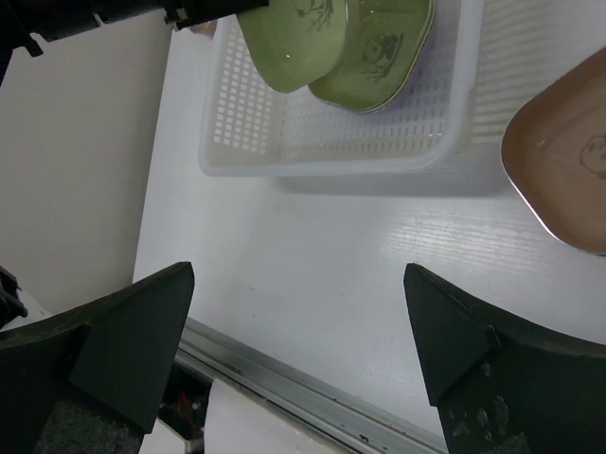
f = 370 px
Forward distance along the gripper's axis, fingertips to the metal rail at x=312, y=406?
Estimated 41 mm.

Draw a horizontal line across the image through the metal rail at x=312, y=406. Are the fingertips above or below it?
In the image, the fingertips are above the metal rail at x=312, y=406.

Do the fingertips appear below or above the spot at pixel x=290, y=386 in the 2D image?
In the 2D image, the fingertips are above the spot at pixel x=290, y=386.

